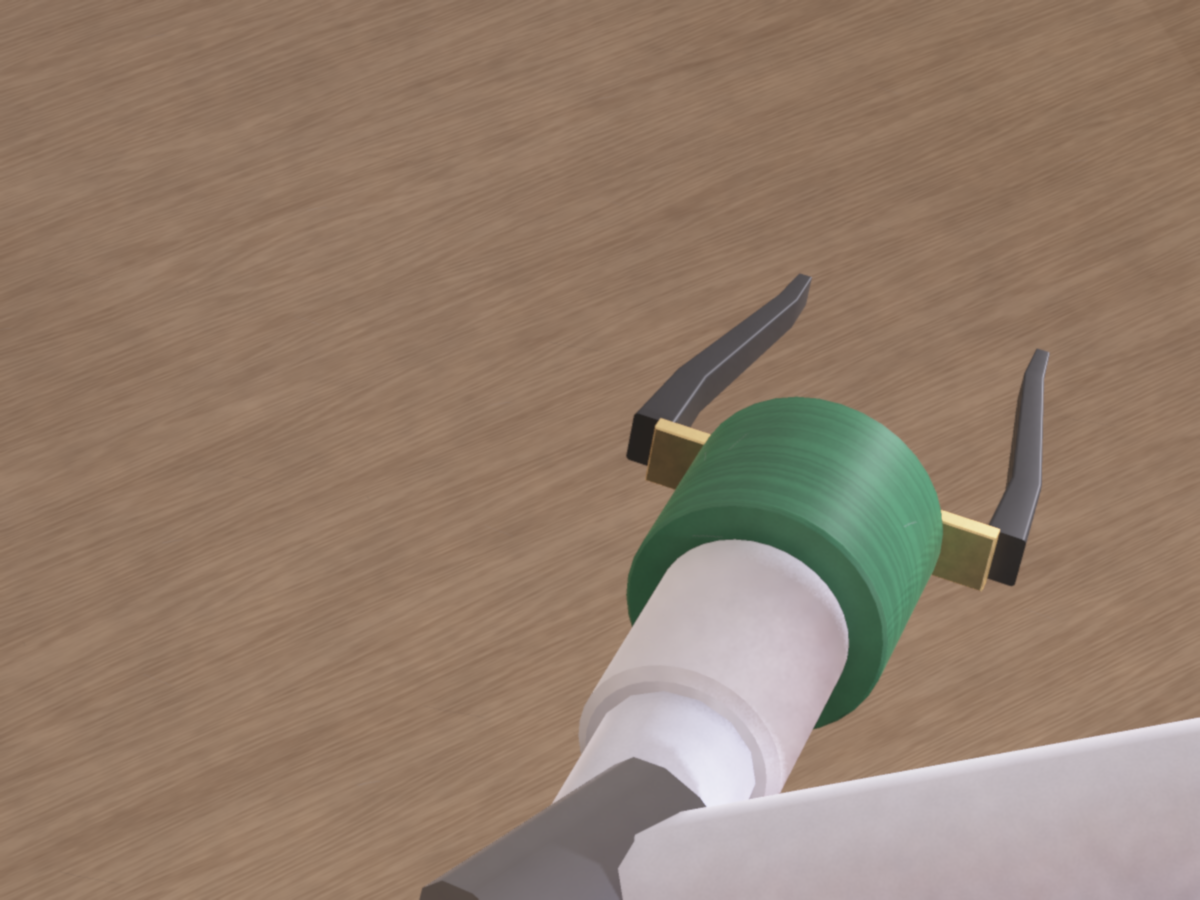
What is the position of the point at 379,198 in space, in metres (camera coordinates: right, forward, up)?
(-0.192, 3.094, 0.219)

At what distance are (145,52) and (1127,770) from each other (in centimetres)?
252.7

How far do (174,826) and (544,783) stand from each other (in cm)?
27.0

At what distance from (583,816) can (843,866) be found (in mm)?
70

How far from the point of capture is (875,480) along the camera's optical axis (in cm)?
100.1

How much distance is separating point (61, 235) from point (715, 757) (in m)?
2.210

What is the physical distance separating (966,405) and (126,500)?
0.686m

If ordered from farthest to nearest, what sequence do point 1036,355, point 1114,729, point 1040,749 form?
point 1114,729 → point 1036,355 → point 1040,749

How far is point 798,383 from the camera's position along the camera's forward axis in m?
2.920

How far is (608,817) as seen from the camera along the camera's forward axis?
0.869m

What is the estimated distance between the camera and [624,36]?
3.276m

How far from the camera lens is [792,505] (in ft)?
3.203

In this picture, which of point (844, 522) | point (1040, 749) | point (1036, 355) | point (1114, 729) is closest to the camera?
point (1040, 749)

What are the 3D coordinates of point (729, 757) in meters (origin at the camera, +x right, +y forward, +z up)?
(0.034, 0.919, -0.080)

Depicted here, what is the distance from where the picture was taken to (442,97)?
10.510ft

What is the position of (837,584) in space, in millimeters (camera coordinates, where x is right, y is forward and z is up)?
(66, 979, -37)

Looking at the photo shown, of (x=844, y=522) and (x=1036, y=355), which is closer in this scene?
(x=844, y=522)

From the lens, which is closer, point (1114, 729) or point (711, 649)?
point (711, 649)

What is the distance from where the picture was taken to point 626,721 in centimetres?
92.0

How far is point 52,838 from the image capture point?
2.546m

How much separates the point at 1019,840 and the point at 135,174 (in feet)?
7.780

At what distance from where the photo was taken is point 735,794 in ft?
3.011

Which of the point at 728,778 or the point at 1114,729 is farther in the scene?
the point at 1114,729
